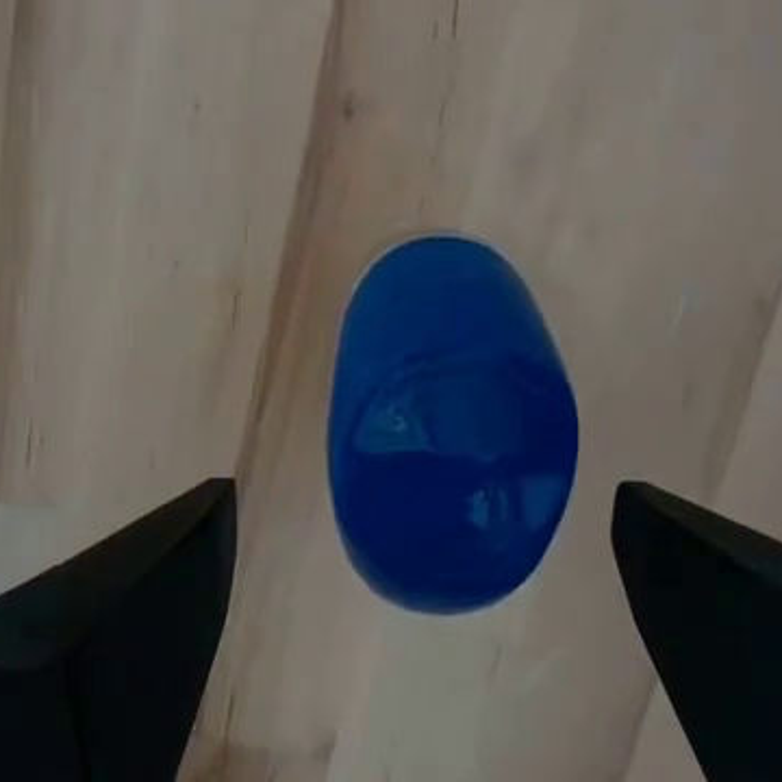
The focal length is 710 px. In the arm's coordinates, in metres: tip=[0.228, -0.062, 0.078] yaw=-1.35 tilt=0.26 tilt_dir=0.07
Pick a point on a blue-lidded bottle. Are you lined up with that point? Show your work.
Blue-lidded bottle: at (452, 405)
Going straight down, the gripper lands at: (398, 437)
Gap right in the picture ≈ 0.002 m
Gap up in the picture ≈ 0.018 m
Picture right, in the arm's axes = (cos(yaw), sin(yaw)) = (cos(-1.35), sin(-1.35)) = (0.219, -0.976)
Picture up, in the arm's axes = (-sin(yaw), cos(yaw)) = (0.976, 0.219)
Move = gap right * picture right + gap up * picture up = 0.002 * (0.219, -0.976) + 0.018 * (0.976, 0.219) = (0.018, 0.002) m
Target = tip + move = (0.228, -0.062) + (0.018, 0.002) = (0.246, -0.060) m
Length of the move = sqrt(0.018^2 + 0.002^2) = 0.018 m
Lined up (within 0.02 m)? 0.018 < 0.02, so yes
